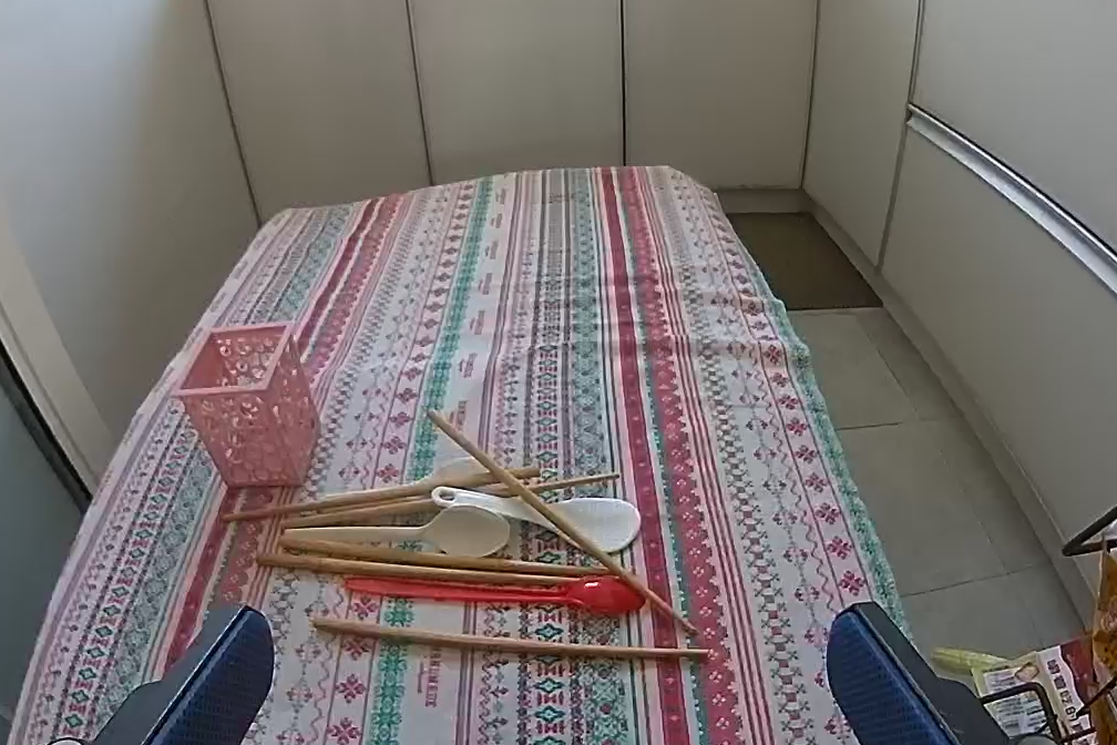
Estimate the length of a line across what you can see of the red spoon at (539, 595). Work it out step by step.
True size: about 17.1 cm
Opposite edges: (371, 595), (641, 595)
Apparent size = 641 - 371 = 270 px
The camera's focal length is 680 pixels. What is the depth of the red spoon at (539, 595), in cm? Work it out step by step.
Depth = focal length * true size / apparent size = 680 * 17.1 / 270 = 43.1 cm
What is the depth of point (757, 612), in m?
0.394
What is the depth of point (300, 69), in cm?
115.6
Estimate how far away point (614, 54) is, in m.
1.190
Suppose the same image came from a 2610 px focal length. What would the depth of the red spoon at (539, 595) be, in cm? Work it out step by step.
Depth = focal length * true size / apparent size = 2610 * 17.1 / 270 = 165.3 cm
